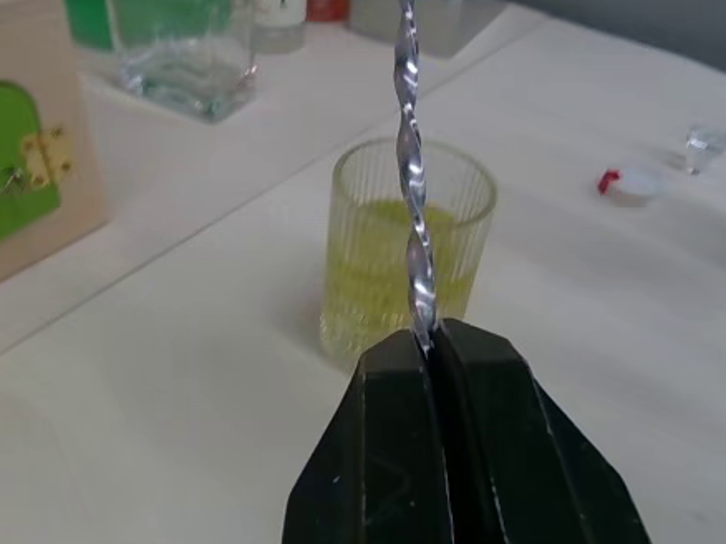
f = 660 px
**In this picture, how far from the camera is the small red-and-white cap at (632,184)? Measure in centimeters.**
Its depth is about 45.3 centimeters.

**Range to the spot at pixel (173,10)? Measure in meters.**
Looks like 0.433 meters.

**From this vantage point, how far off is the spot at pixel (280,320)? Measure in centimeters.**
The depth is 34.1 centimeters.

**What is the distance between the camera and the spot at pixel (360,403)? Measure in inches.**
2.8 inches, roughly.

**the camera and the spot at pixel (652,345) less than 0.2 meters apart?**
no

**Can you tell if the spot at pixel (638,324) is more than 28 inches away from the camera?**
no

